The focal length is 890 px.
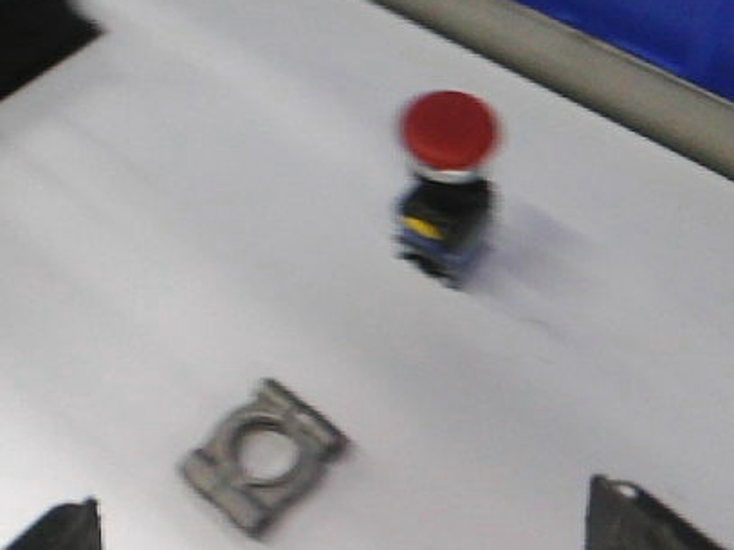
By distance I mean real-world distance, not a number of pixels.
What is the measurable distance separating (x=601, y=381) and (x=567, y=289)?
0.05m

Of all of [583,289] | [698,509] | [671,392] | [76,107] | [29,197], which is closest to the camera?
[698,509]

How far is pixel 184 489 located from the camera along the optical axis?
0.32m

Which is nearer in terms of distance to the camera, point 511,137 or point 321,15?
point 511,137

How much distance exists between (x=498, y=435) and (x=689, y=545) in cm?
24.9

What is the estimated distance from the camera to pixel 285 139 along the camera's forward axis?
436 mm

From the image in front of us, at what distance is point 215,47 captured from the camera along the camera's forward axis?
1.563 feet

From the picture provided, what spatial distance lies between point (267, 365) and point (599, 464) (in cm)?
13.3

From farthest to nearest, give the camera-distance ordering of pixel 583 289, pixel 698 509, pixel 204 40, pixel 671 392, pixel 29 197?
pixel 204 40
pixel 29 197
pixel 583 289
pixel 671 392
pixel 698 509

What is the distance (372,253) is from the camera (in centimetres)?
39.2

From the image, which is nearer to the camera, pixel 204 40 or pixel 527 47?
pixel 527 47

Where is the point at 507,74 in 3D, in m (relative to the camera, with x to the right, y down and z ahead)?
(0.071, -0.102, 0.463)

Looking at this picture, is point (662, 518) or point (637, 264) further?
point (637, 264)

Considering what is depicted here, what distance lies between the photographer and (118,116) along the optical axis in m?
0.45

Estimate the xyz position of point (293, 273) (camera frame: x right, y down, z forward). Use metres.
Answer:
(-0.032, -0.001, 0.386)

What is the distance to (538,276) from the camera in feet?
1.26

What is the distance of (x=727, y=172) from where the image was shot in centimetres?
42.0

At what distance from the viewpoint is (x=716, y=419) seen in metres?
0.34

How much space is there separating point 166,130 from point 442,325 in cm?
17.4

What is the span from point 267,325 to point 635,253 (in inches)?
6.39

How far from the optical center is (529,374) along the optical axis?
1.168 feet

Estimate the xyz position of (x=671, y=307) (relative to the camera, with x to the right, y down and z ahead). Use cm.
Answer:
(12.6, 1.4, 37.6)
